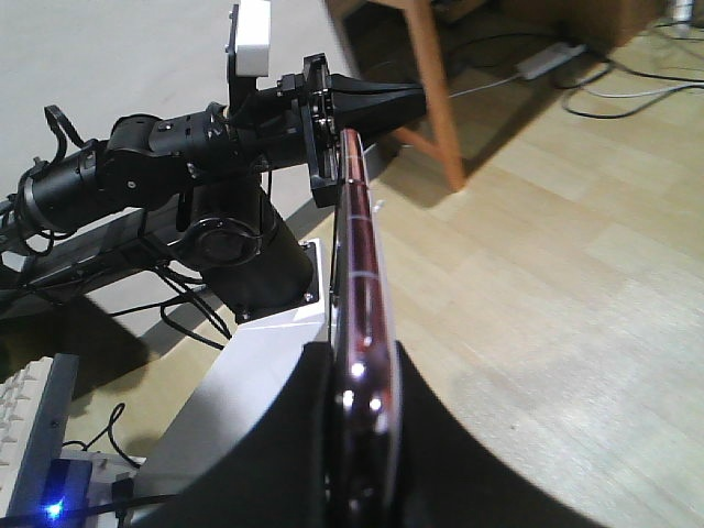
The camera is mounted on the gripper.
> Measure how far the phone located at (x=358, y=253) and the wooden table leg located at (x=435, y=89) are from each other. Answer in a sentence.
They're about 1.29 metres apart.
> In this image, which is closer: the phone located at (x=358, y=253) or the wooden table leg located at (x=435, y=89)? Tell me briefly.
Should be the phone.
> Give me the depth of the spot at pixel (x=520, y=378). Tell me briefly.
1.23 metres, roughly.
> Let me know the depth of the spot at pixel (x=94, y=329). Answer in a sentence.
It's about 1.54 metres away.
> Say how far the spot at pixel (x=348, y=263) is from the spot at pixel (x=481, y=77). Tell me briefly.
Straight line: 1.94 metres.
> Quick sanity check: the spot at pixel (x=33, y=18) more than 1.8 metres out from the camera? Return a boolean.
False
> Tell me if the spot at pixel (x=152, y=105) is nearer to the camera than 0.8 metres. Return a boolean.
False
